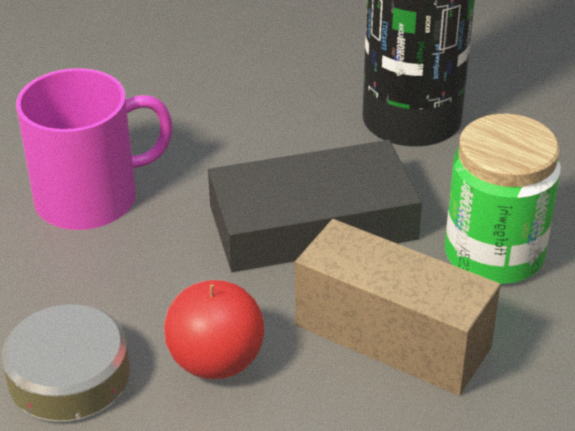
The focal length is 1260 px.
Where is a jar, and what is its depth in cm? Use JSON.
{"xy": [502, 197], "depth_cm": 89.3}
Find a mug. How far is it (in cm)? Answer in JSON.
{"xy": [86, 157], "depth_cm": 96.0}
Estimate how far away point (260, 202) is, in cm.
96.7
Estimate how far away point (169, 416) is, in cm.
85.9
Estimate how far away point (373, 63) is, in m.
1.05
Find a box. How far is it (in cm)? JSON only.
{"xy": [395, 305], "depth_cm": 85.2}
